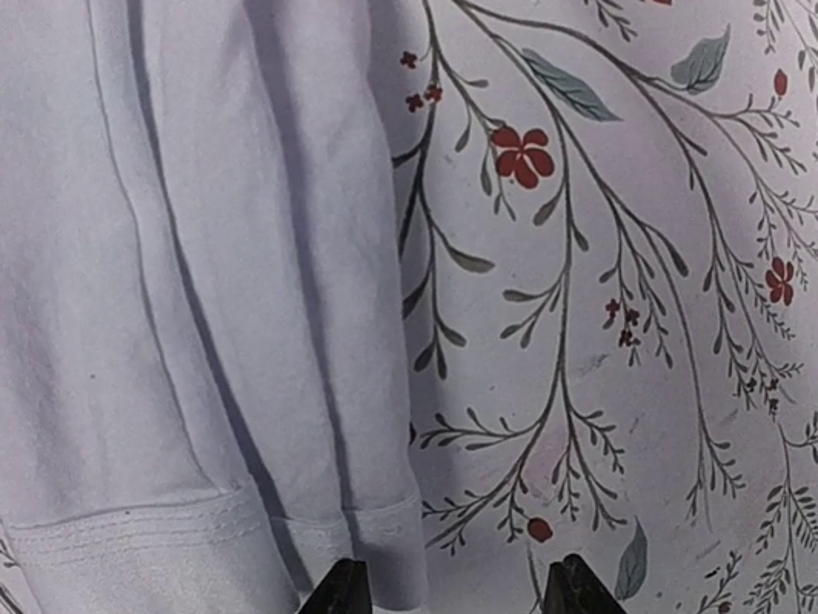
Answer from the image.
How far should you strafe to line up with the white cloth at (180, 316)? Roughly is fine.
Left by 5 cm.
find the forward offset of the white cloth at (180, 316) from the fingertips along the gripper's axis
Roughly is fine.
Roughly 2 cm.
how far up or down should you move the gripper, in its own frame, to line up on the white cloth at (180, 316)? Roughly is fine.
Up by 5 cm.
